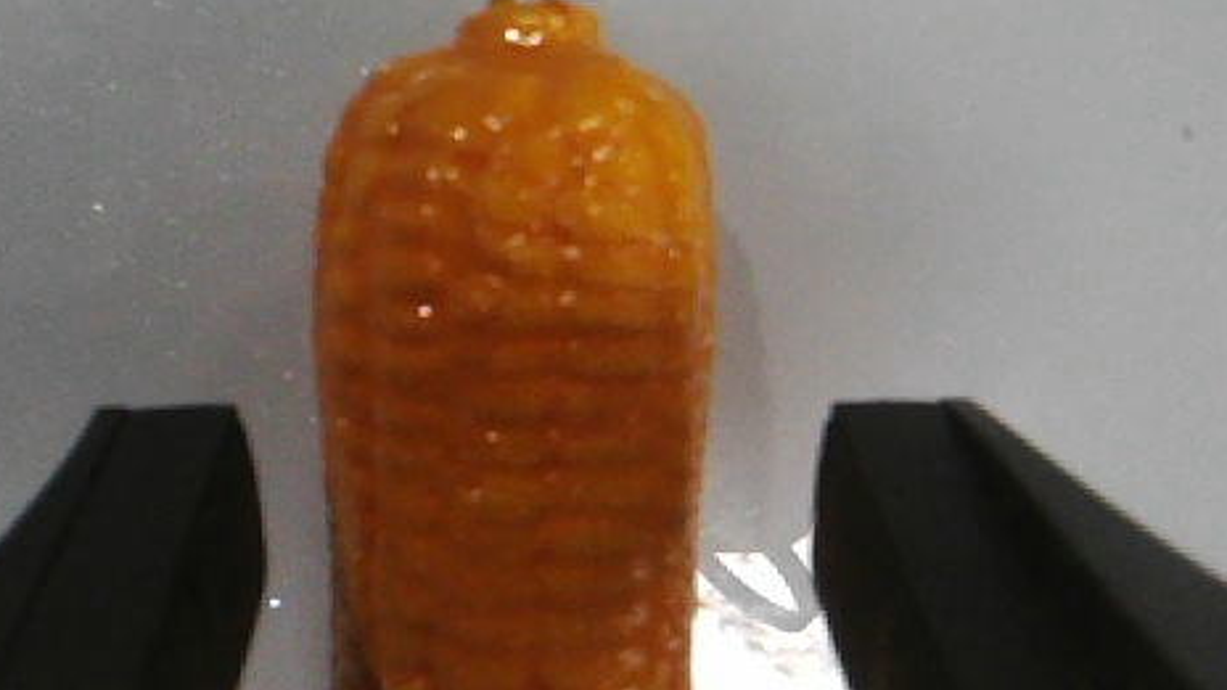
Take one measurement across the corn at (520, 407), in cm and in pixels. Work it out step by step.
Real span ≈ 3.9 cm
Edge pixels: (321, 407), (710, 407)
Span in the image = 710 − 321 = 389 px
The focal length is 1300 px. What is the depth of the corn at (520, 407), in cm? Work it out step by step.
Distance from the camera = focal length × real span / span in the image = 1300 × 3.9 / 389 = 13.0 cm
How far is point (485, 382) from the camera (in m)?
0.12
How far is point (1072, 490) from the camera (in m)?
0.09
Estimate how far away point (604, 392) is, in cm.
12.3
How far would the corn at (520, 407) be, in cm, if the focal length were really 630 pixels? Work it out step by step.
Distance from the camera = focal length × real span / span in the image = 630 × 3.9 / 389 = 6.3 cm
